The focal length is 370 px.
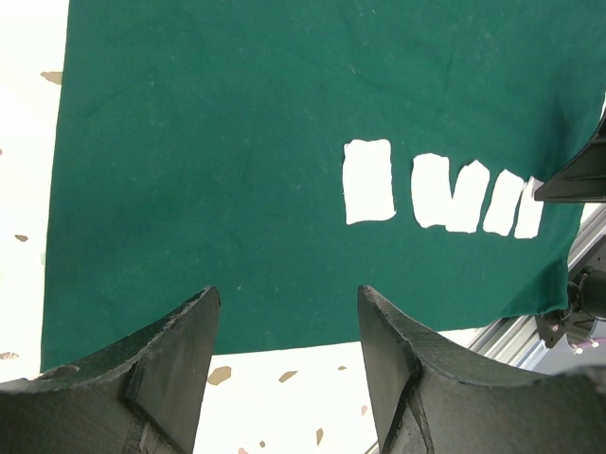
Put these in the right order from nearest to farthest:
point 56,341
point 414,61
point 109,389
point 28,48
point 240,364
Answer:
point 109,389 < point 28,48 < point 56,341 < point 240,364 < point 414,61

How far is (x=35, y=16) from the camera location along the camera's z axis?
0.633ft

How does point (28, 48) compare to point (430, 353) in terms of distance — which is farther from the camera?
point (28, 48)

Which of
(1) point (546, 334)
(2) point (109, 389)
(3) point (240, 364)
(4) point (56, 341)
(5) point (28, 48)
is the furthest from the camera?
(1) point (546, 334)

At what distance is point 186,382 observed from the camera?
10.4 centimetres

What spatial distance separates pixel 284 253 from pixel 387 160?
0.405 ft

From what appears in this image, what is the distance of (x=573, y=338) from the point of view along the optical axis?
1.754 feet

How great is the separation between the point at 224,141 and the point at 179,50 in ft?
0.201

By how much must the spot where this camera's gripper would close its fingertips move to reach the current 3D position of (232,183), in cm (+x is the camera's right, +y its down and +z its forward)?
(-4.5, -5.7, 11.0)

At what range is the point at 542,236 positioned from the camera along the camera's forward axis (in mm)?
461

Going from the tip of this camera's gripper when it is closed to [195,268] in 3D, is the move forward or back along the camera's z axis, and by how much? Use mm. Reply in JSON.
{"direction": "forward", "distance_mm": 106}

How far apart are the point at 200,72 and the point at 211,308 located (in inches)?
6.67

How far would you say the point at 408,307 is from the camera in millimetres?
361

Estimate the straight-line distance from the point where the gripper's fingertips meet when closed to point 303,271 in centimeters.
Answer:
14.9

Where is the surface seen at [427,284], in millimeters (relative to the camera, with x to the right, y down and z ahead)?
(119, 54, 370)

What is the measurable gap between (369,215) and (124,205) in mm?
191

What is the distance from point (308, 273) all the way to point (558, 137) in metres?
0.370

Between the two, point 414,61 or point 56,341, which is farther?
point 414,61

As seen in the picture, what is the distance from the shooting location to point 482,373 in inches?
2.57

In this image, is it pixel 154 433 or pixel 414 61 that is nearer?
pixel 154 433

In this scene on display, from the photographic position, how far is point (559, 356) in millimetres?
537

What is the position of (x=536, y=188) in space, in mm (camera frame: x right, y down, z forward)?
(273, -50, 440)

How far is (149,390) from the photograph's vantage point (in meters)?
0.079

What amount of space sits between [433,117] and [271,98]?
6.41 inches

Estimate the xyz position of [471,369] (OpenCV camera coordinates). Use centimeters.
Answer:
(3.1, 2.6, 6.9)

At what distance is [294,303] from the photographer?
297mm

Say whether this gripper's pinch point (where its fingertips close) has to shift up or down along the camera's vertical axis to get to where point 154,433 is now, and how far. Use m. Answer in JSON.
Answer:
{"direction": "down", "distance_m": 0.021}
